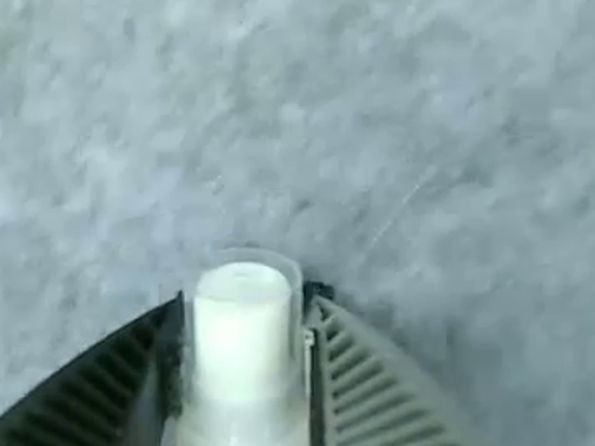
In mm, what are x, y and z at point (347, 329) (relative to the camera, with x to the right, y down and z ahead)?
(8, 17, 118)

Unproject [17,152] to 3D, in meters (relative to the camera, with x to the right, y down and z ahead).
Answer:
(-0.042, -0.010, 0.106)

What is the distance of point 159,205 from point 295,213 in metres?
0.021

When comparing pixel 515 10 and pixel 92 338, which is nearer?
pixel 515 10

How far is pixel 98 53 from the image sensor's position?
100 mm

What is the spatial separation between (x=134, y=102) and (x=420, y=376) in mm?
56

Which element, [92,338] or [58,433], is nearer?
[58,433]

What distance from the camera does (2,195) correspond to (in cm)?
10.9

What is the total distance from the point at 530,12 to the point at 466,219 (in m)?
0.031

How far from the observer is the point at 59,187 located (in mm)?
109

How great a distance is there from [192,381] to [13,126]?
49 millimetres

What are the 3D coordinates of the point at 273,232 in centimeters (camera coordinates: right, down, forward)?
(-0.4, 0.2, 11.4)

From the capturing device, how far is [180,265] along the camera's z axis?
0.116 metres

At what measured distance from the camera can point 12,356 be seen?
0.404 feet

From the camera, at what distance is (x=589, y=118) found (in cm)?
10.8

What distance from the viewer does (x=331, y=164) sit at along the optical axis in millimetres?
109

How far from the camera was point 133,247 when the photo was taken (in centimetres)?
11.4

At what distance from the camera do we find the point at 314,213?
0.113 metres

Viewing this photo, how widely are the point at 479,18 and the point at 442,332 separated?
50mm

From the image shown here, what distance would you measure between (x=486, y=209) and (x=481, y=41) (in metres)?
0.025

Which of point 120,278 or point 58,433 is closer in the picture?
point 58,433
